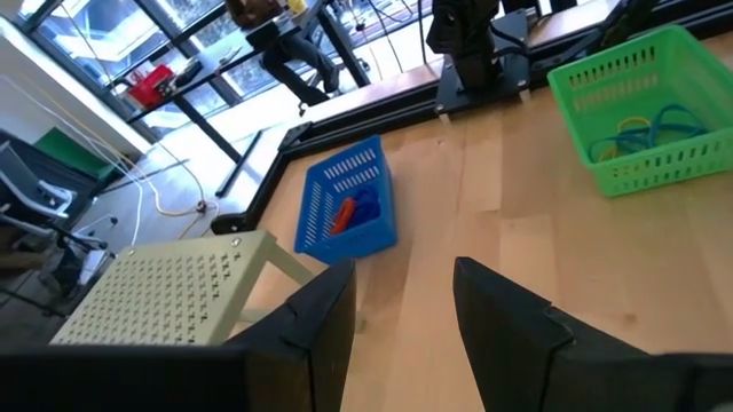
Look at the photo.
Is the arm lined up on the blue basket near column 355, row 169, give or take 2 inches?
a: Yes
b: No
Answer: b
Estimate the left/right move needed to align the gripper with the green basket near column 657, row 72.
a: left 10.8 inches
b: right 10.8 inches
Answer: b
How far does the hand have to reach forward to get level with the green basket near column 657, row 72?
a: 18.8 inches
b: 11.5 inches
c: 30.5 inches
d: 7.1 inches
Answer: b
Measured only along the gripper's pointing direction, how far away from the fingertips is the blue basket near column 355, row 169?
a: 15.9 inches
b: 8.4 inches
Answer: a
